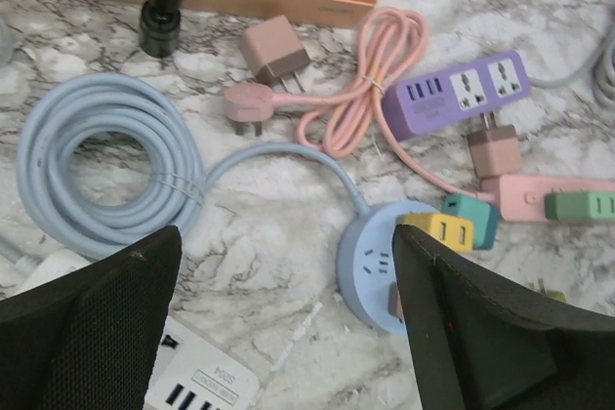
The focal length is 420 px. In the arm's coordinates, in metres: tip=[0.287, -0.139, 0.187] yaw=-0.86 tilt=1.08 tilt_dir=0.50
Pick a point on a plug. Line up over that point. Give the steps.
Plug: at (491, 142)
Going straight down, the gripper lands at: (207, 242)
Error right in the picture ~ 0.253 m
Error up in the picture ~ 0.093 m
Picture right, in the arm's axes = (cos(yaw), sin(yaw)) = (cos(-0.86), sin(-0.86)) = (0.652, -0.758)
Picture up, in the arm's axes = (-sin(yaw), cos(yaw)) = (0.758, 0.652)
Move = error right * picture right + error up * picture up = 0.253 * (0.652, -0.758) + 0.093 * (0.758, 0.652) = (0.235, -0.131) m
Target = tip + move = (0.287, -0.139) + (0.235, -0.131) = (0.522, -0.270) m
Distance to move = sqrt(0.235**2 + (-0.131)**2) = 0.269 m
Lined up already (within 0.02 m)? 0.269 >= 0.02, so no
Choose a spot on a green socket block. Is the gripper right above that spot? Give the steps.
Green socket block: at (569, 205)
Going straight down, the gripper lands at: (207, 242)
Error right in the picture ~ 0.312 m
Error up in the picture ~ 0.033 m
Picture right, in the arm's axes = (cos(yaw), sin(yaw)) = (cos(-0.86), sin(-0.86)) = (0.652, -0.758)
Picture up, in the arm's axes = (-sin(yaw), cos(yaw)) = (0.758, 0.652)
Move = error right * picture right + error up * picture up = 0.312 * (0.652, -0.758) + 0.033 * (0.758, 0.652) = (0.228, -0.215) m
Target = tip + move = (0.287, -0.139) + (0.228, -0.215) = (0.515, -0.354) m
Distance to move = sqrt(0.228**2 + (-0.215)**2) = 0.313 m
Lined up (within 0.02 m)? 0.313 >= 0.02, so no
